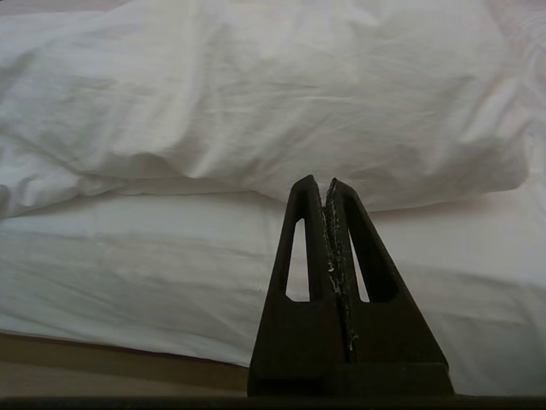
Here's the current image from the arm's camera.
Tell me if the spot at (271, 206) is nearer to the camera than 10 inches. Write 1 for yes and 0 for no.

0

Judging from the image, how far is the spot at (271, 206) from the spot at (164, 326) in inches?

9.6 inches.

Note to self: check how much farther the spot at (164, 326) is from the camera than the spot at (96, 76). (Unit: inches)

6.5 inches.

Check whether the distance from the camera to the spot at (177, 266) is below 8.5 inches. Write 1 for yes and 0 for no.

0

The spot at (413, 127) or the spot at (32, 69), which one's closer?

The spot at (413, 127).

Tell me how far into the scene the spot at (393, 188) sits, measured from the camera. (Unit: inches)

13.0 inches.

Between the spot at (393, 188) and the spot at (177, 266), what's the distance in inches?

10.7 inches.

